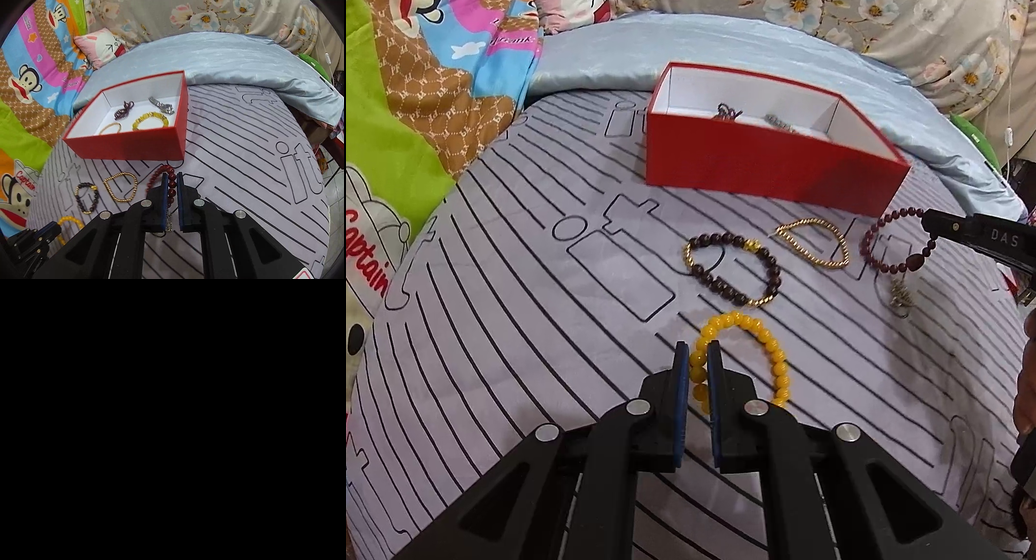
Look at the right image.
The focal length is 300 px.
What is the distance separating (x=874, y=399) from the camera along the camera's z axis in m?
0.15

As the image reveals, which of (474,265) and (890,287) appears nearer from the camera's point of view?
(474,265)

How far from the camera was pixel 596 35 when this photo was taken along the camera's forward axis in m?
0.50

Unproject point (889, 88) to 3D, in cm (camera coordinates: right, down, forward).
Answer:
(64.1, -61.8, 65.3)

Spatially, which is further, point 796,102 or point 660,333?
point 796,102

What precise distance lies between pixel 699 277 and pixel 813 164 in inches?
5.06

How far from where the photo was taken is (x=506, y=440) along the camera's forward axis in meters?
0.12

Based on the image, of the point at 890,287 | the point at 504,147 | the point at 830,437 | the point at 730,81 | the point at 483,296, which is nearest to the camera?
the point at 830,437

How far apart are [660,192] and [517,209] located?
117mm

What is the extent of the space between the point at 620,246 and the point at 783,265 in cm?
11.3

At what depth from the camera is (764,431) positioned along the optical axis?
2.59 inches

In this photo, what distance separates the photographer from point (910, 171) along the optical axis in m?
0.33

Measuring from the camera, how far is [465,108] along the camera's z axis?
27.1 cm

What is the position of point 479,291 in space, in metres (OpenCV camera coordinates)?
(-0.139, 0.009, 0.160)

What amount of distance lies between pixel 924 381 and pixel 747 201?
0.651ft

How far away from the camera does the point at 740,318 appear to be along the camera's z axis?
6.52 inches

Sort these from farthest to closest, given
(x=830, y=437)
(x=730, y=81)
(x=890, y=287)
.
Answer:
(x=730, y=81) → (x=890, y=287) → (x=830, y=437)

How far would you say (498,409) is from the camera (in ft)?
0.41

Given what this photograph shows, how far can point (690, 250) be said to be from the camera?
0.20m

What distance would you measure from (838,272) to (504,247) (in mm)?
244

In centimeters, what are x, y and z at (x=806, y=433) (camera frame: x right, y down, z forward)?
(3.0, 4.1, 6.7)

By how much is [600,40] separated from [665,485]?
725 millimetres

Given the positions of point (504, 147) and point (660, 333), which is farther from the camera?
point (504, 147)
